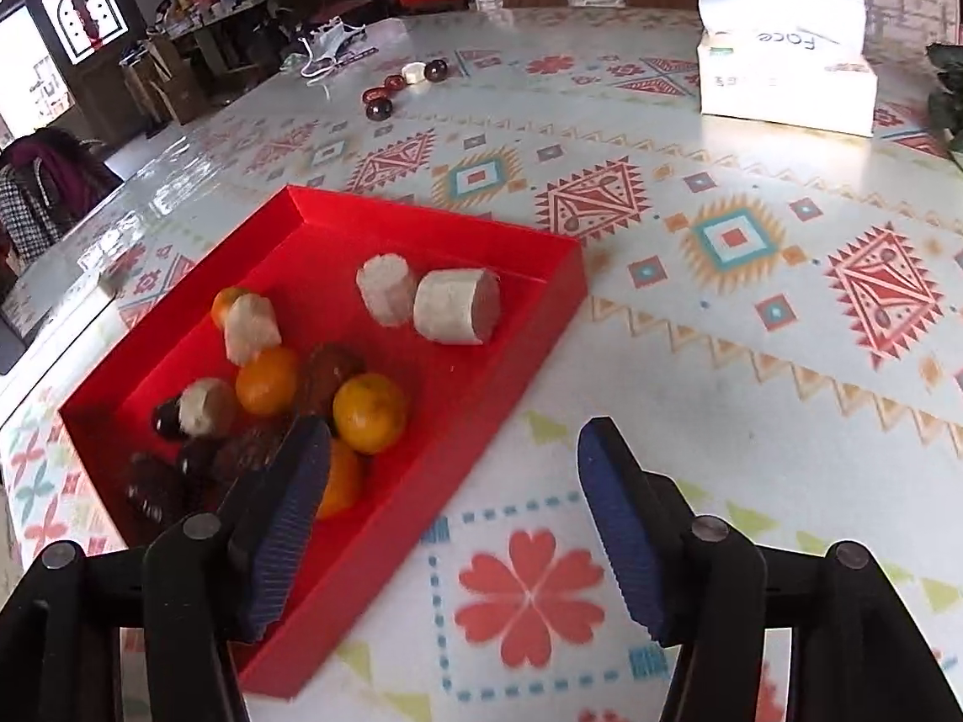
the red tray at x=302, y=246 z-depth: 0.356 metres
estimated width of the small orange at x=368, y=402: 0.031 metres
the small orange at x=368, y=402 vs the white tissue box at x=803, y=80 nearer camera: the small orange
